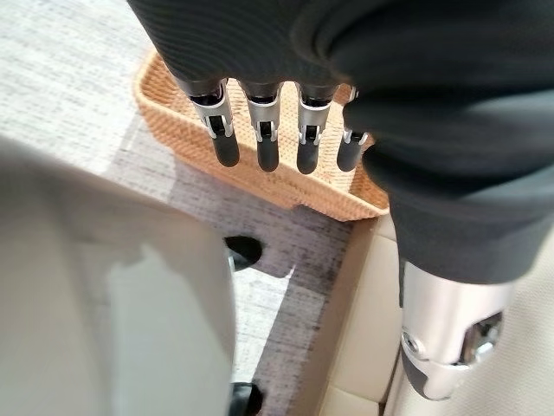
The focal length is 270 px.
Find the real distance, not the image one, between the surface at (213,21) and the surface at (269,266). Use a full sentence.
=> The 3D distance between the surface at (213,21) and the surface at (269,266) comes to 54.7 centimeters.
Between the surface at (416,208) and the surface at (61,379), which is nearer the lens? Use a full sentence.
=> Of the surface at (61,379) and the surface at (416,208), the shallower in depth is the surface at (416,208).
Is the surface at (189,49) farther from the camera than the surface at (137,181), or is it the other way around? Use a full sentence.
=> Between the surface at (137,181) and the surface at (189,49), the one that lies farther from the camera is the surface at (137,181).
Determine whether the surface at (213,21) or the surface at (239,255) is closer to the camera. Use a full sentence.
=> Depth-wise, of the surface at (213,21) and the surface at (239,255), the nearer is the surface at (213,21).
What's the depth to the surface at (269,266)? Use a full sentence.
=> The surface at (269,266) is at a depth of 59.3 centimeters.
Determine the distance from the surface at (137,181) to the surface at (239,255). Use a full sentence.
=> A string stretched from the surface at (137,181) to the surface at (239,255) would measure 24.9 centimeters.
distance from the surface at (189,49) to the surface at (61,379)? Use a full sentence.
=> The real-world distance between the surface at (189,49) and the surface at (61,379) is approximately 15.1 centimeters.
